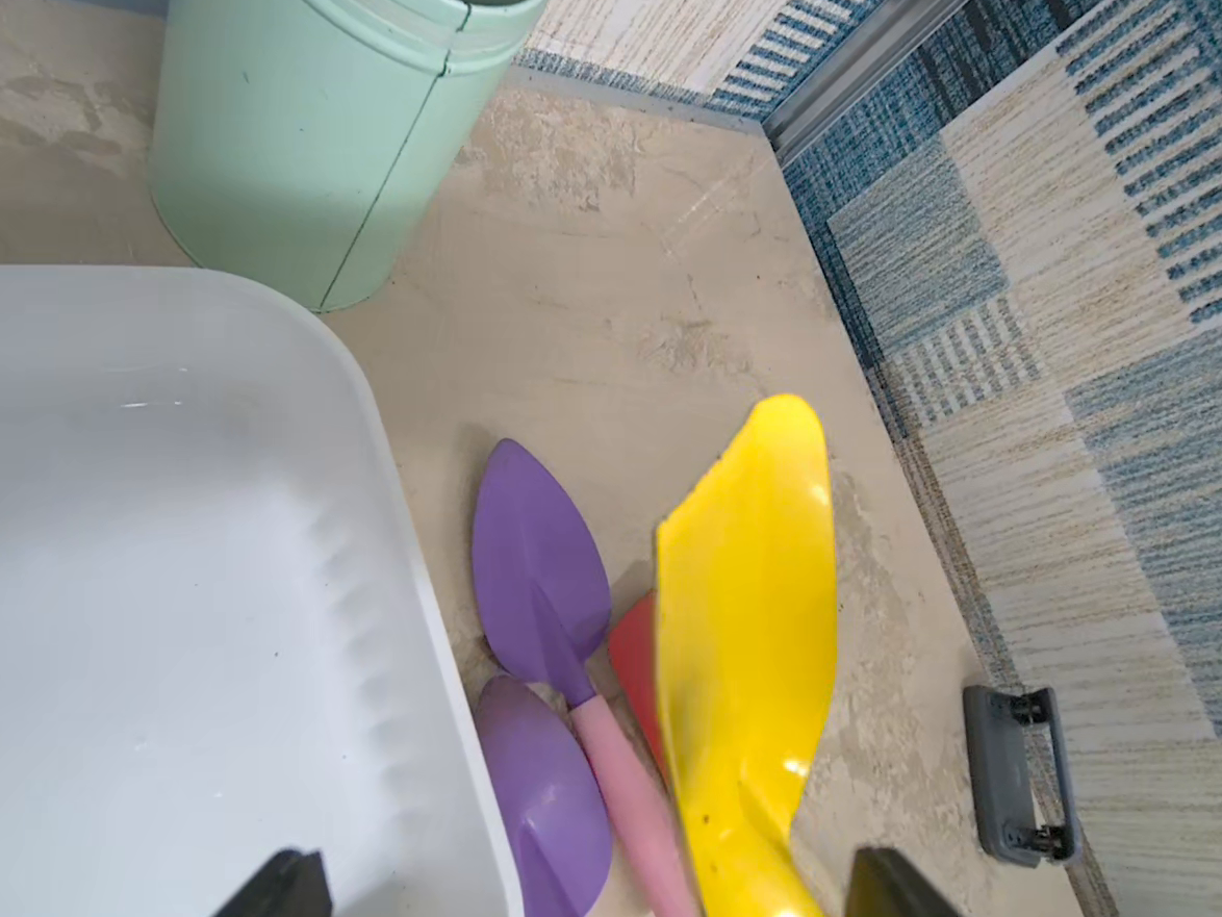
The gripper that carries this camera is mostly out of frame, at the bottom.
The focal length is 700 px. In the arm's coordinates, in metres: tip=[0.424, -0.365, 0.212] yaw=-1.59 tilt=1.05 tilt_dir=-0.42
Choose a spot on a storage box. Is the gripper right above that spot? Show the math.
Storage box: pixel (4, 585)
Going straight down, the gripper lands at: (282, 867)
Offset right in the image ≈ -0.095 m
Offset up in the image ≈ 0.074 m
Image right, in the arm's axes = (cos(yaw), sin(yaw)) = (cos(-1.59), sin(-1.59)) = (-0.019, -1.000)
Image up, in the arm's axes = (-sin(yaw), cos(yaw)) = (1.000, -0.019)
Move = offset right × image right + offset up × image up = -0.095 × (-0.019, -1.000) + 0.074 × (1.000, -0.019) = (0.076, 0.094) m
Target = tip + move = (0.424, -0.365) + (0.076, 0.094) = (0.500, -0.271) m
Distance to move = √(0.076² + 0.094²) = 0.121 m
Lined up (within 0.02 m)? 0.121 ≥ 0.02, so no
